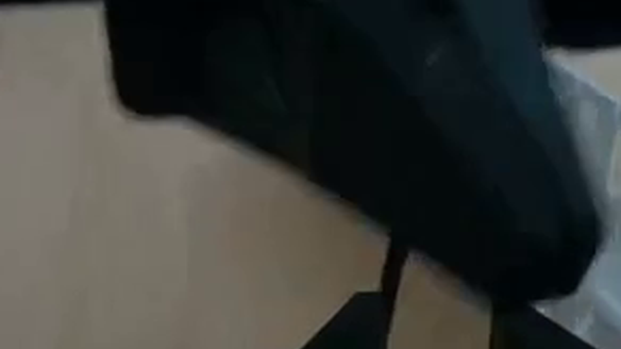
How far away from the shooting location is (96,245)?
9.89 inches

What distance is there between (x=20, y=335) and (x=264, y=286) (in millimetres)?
81

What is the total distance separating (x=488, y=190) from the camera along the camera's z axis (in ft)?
0.237

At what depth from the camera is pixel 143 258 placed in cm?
24.2

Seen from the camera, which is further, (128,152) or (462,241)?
(128,152)

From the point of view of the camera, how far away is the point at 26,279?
0.245 meters

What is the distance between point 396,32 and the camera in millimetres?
82

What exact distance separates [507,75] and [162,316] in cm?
17.0

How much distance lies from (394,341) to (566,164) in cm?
13.6

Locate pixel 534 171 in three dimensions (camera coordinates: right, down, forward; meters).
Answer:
(0.023, 0.000, 0.071)

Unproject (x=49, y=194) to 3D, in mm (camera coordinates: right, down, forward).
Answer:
(-101, 8, 278)

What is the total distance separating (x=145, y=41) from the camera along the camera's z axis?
0.369 ft

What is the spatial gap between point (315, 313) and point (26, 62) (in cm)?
22.4

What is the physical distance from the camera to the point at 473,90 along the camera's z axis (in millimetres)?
76

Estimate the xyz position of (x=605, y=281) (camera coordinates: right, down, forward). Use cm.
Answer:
(8.6, 3.1, 19.5)

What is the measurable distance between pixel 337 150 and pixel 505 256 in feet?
0.092

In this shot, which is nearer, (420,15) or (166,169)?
(420,15)

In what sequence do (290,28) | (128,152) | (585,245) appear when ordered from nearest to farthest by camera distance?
(585,245) < (290,28) < (128,152)

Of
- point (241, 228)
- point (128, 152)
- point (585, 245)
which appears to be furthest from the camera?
point (128, 152)

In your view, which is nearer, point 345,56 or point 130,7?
point 345,56

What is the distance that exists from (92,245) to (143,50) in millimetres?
154

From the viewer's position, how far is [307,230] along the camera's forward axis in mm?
237

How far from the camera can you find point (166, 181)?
0.885ft
